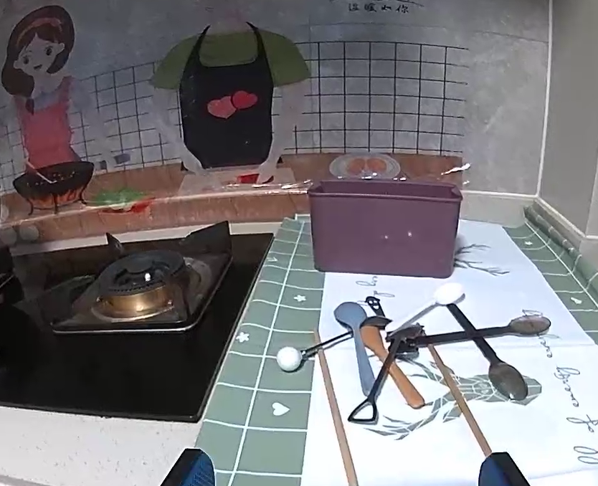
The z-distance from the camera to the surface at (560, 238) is 23.0 inches.
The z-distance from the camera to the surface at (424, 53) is 26.1 inches.
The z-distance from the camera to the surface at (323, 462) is 11.2 inches.
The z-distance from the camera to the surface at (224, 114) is 29.1 inches.
